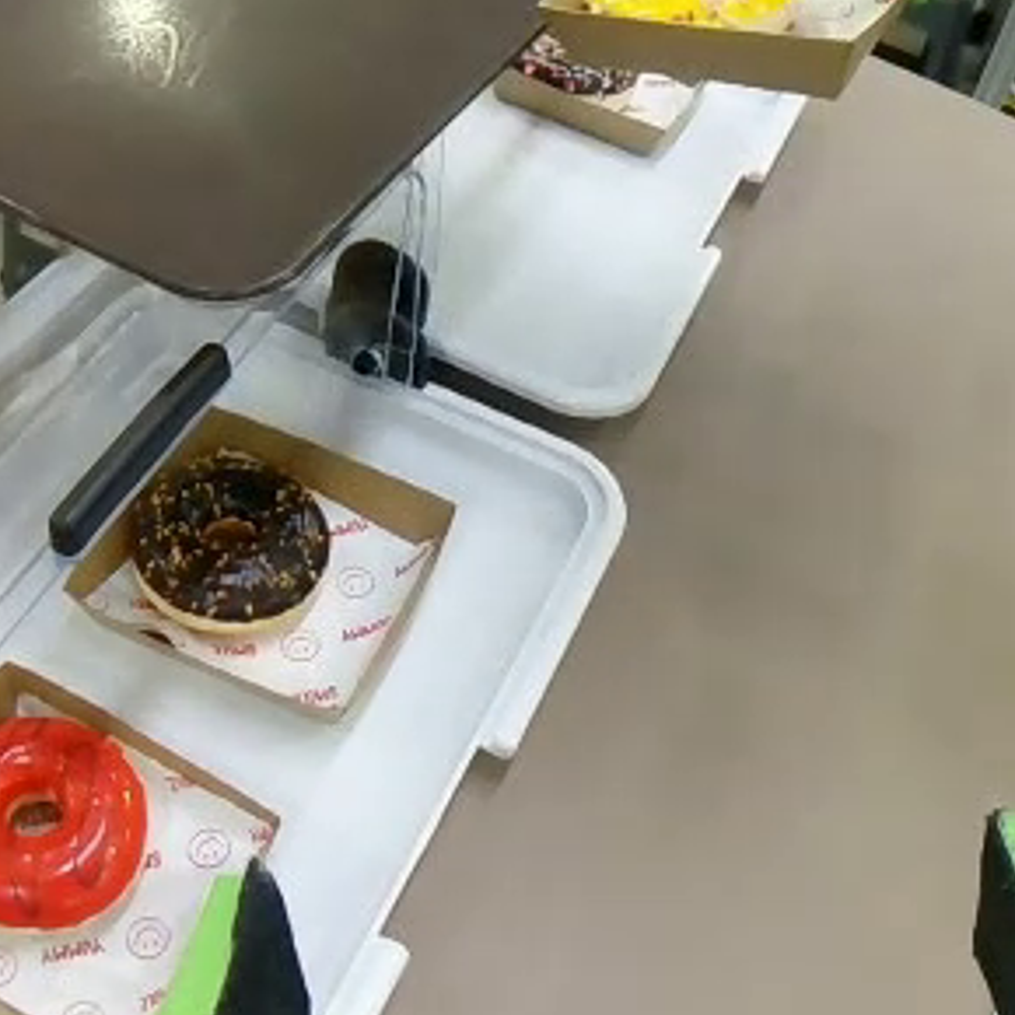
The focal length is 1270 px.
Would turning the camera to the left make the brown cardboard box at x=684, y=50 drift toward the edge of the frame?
yes
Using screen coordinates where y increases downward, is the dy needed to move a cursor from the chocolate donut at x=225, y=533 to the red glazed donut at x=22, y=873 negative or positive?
positive
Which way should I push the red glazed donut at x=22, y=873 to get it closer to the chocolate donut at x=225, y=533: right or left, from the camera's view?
right
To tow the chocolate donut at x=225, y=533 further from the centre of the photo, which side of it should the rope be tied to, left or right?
left
